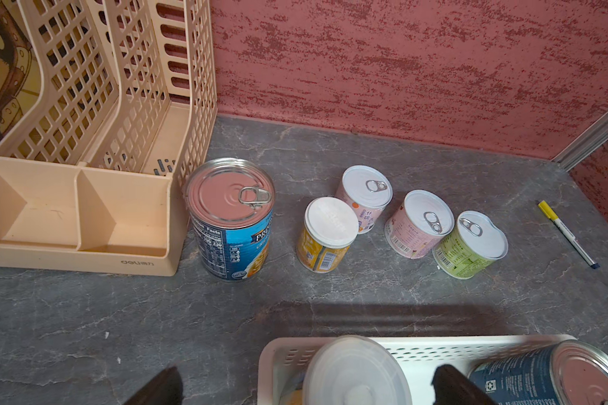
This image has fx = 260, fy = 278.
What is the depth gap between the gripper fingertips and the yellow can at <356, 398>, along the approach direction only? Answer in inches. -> 1.2 in
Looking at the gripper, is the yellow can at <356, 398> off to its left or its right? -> Right
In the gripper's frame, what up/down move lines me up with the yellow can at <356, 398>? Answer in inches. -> Down: 2.4 in
